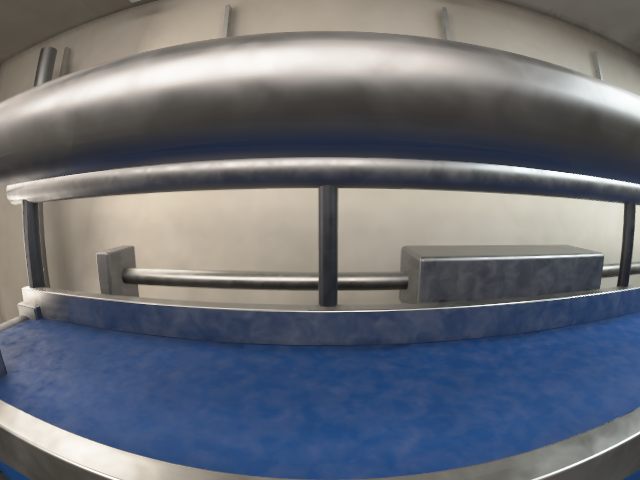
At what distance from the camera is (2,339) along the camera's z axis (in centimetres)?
60.4

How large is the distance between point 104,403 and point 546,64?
80.3cm

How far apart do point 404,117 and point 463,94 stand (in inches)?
1.75

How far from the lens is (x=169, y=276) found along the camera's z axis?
0.985m

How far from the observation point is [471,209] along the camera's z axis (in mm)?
1306

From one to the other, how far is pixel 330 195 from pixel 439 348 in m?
0.478

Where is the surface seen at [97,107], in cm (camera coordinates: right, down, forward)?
(-16.6, -9.9, 18.7)

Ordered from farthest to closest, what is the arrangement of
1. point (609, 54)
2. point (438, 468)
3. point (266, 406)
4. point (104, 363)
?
point (609, 54) > point (104, 363) > point (266, 406) > point (438, 468)

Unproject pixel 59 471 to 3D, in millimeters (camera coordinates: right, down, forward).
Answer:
(-307, 273, 222)

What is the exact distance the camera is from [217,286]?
989 millimetres

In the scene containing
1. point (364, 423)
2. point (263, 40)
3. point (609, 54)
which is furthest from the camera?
point (609, 54)

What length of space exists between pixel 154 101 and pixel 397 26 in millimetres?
1419

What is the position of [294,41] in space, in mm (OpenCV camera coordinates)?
(-17, -131, 186)

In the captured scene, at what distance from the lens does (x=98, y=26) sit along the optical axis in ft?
3.978

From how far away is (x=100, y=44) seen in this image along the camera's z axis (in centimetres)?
122.8

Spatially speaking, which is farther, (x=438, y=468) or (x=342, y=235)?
(x=342, y=235)

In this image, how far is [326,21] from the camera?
3.990 feet

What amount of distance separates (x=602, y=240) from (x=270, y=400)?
183.6 cm

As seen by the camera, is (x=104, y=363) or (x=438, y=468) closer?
(x=438, y=468)

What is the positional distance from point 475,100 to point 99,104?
0.876 feet

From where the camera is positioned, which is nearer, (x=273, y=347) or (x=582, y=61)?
(x=273, y=347)

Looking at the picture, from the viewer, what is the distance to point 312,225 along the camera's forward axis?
1.326 meters

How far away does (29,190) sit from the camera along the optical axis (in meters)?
0.767
